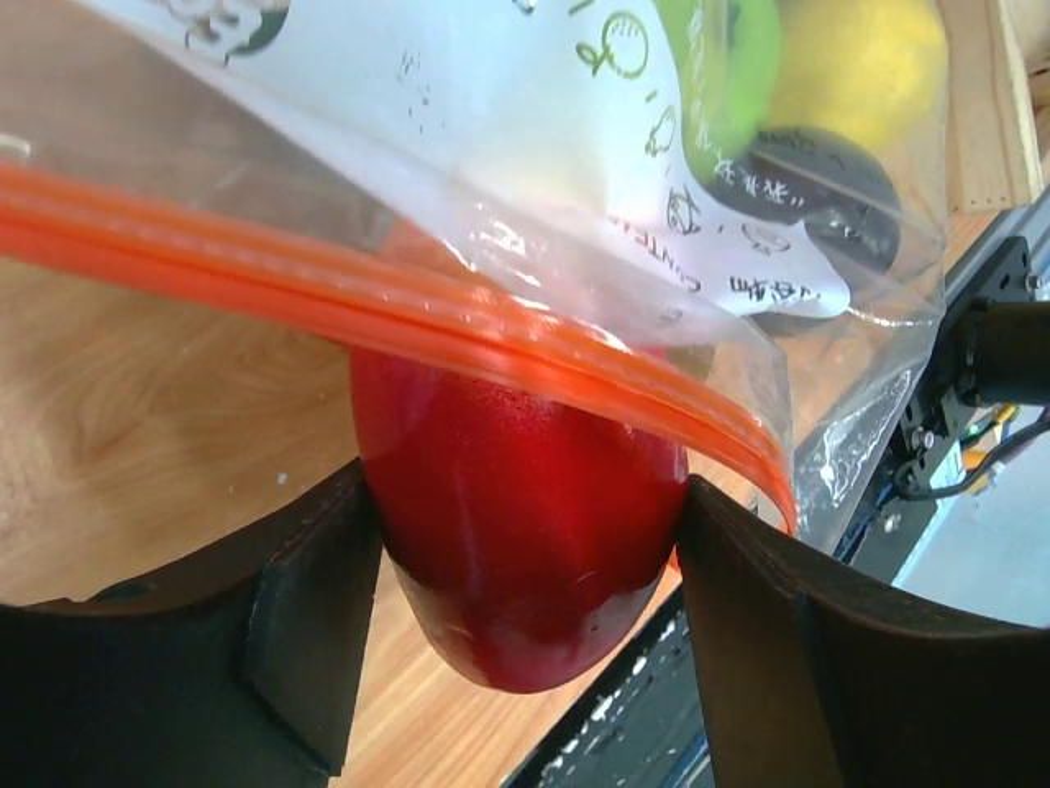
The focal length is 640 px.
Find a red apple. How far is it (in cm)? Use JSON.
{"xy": [530, 509], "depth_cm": 10.6}
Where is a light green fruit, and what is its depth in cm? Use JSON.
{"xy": [724, 89], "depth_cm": 15.7}
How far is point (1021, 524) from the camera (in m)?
0.494
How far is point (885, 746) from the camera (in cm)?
6.1
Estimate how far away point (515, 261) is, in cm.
9.8
